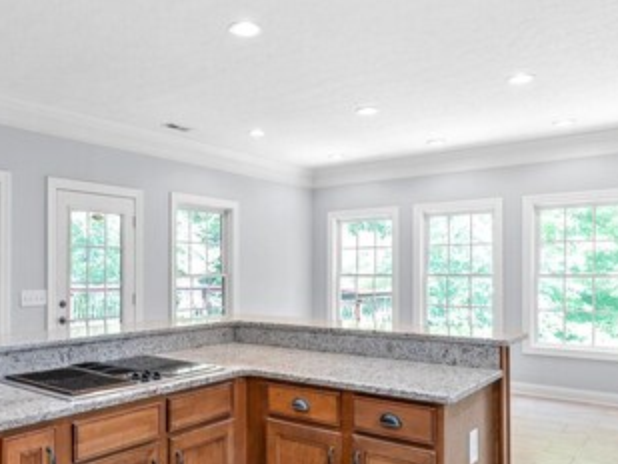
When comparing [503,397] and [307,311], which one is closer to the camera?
[503,397]

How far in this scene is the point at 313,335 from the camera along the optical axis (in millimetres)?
3167

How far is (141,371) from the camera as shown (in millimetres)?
2383

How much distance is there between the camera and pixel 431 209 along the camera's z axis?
7.02 metres

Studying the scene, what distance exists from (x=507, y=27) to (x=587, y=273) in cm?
355

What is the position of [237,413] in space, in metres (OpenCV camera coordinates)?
(-0.33, 0.82, 2.55)

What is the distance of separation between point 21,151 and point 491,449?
4.05 meters

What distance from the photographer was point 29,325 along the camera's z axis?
4551mm

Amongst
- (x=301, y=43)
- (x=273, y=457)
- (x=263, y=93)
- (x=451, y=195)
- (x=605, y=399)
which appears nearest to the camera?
(x=273, y=457)

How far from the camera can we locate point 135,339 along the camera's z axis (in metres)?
2.82

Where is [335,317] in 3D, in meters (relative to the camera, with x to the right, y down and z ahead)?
(0.33, 1.17, 7.93)

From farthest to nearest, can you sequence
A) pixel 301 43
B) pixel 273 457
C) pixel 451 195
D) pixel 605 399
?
pixel 451 195
pixel 605 399
pixel 301 43
pixel 273 457

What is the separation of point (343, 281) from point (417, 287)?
1.17m

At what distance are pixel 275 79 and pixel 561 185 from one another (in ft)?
11.6

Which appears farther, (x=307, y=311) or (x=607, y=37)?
(x=307, y=311)

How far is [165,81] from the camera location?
4.18m

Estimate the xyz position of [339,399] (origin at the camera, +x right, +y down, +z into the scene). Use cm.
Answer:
(12, 68, 235)

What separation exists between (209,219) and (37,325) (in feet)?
8.08

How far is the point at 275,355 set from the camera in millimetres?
3014

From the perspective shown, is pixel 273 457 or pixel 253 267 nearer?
pixel 273 457

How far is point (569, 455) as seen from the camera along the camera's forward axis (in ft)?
14.1

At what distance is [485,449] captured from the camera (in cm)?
251

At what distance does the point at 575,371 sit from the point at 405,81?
3636mm
